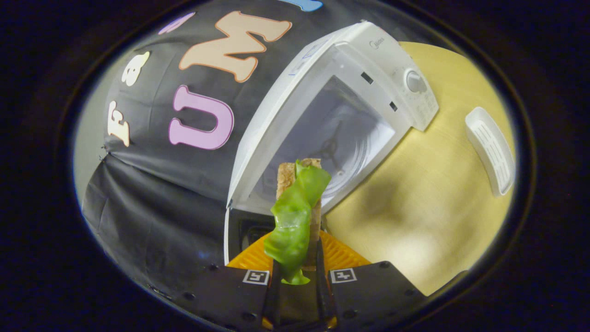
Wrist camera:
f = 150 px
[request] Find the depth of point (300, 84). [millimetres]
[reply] 146
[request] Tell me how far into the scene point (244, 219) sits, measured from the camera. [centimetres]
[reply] 23.9
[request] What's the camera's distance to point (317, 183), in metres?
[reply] 0.122
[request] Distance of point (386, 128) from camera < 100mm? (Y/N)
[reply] N
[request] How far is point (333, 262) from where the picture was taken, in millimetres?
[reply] 80
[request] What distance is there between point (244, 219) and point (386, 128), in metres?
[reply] 0.339
